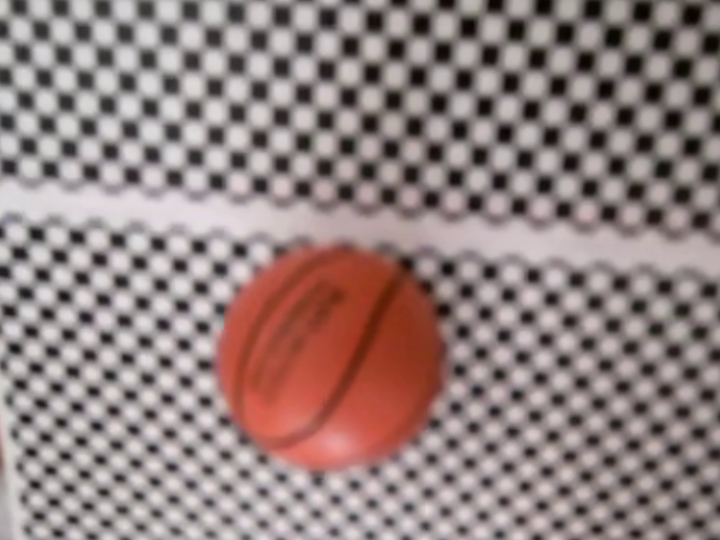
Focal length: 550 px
To grasp the small dark-orange toy basketball located at (333, 343), the gripper must open about 5.6 cm.
